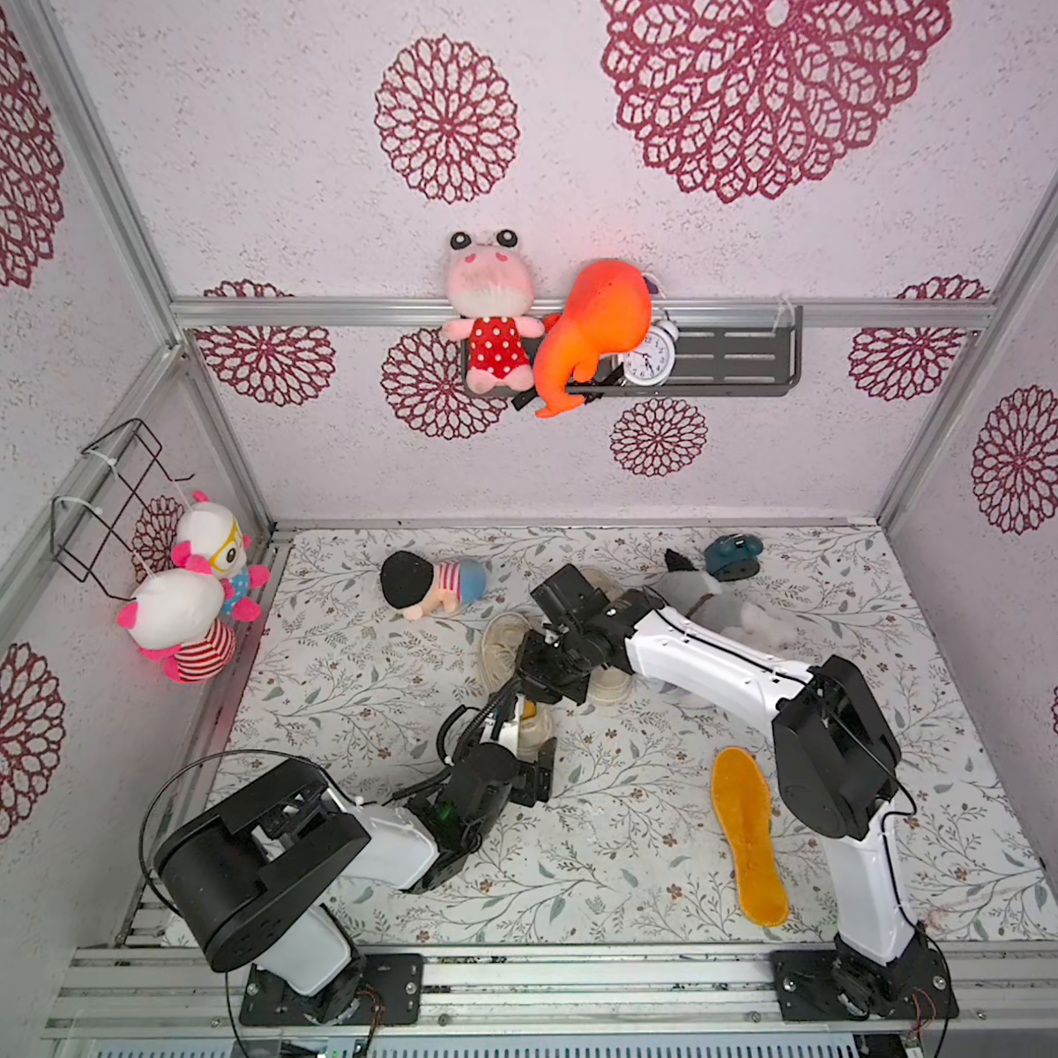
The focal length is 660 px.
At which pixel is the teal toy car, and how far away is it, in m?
(727, 557), 1.104 m
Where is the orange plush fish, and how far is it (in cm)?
(607, 309), 84.4 cm
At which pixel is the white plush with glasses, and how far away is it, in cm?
(208, 538), 95.4 cm
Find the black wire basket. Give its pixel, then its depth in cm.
(96, 529), 77.1 cm
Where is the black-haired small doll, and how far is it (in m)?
(416, 586), 1.060 m
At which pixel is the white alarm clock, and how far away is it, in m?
(647, 367), 0.919 m
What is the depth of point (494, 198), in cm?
84.3
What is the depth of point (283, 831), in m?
0.516
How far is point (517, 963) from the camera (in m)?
0.786
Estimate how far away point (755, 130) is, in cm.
79.1
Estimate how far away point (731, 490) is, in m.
1.238
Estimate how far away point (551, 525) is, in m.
1.237
